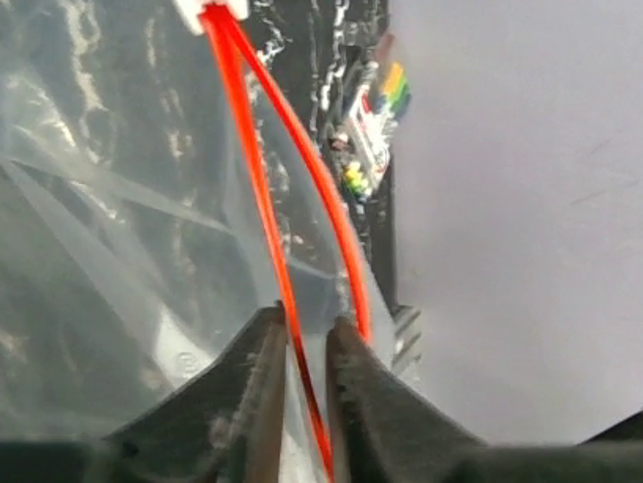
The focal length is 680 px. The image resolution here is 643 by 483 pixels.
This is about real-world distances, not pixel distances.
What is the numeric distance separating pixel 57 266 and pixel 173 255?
0.287ft

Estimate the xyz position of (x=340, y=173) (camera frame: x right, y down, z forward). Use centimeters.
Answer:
(1.6, -5.9, 59.7)

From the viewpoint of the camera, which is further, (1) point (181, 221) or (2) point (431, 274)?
(2) point (431, 274)

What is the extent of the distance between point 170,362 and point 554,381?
18.85 inches

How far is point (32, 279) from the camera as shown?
0.320 m

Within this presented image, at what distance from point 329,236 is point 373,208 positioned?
4.06 inches

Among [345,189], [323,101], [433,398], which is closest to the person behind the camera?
[323,101]

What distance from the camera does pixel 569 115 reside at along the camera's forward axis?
64.9 centimetres

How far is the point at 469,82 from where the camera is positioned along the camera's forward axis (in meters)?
0.684

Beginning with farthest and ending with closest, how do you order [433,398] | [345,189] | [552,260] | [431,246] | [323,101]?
[433,398], [431,246], [552,260], [345,189], [323,101]

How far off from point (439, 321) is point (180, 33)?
49.3cm

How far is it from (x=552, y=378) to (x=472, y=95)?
316mm

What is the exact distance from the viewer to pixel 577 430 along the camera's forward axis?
29.31 inches

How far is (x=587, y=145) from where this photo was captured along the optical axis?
2.133 ft

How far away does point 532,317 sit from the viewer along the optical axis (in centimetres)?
73.0

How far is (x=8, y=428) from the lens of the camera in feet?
1.039

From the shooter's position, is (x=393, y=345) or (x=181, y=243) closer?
(x=181, y=243)

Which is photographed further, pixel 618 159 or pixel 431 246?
pixel 431 246

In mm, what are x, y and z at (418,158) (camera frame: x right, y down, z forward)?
(104, -89, 731)

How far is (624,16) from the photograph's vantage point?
603 mm

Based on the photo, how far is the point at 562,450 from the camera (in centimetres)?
3.4

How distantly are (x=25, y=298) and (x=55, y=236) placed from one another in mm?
33

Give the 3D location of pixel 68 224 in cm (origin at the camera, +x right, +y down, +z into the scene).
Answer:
(-12.6, -0.9, 33.7)
